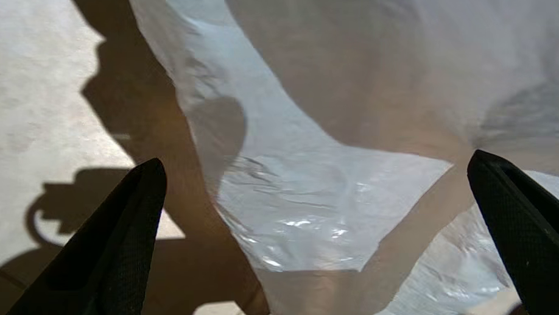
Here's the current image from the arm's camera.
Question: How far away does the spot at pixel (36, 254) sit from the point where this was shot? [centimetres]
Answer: Around 26 cm

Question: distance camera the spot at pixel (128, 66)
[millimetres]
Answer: Around 280 mm

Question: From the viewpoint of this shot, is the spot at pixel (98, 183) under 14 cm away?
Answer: No

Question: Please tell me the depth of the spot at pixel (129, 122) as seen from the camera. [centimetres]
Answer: Around 28 cm

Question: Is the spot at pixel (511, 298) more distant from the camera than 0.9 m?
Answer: No

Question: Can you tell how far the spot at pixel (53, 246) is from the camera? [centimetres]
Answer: Around 26 cm

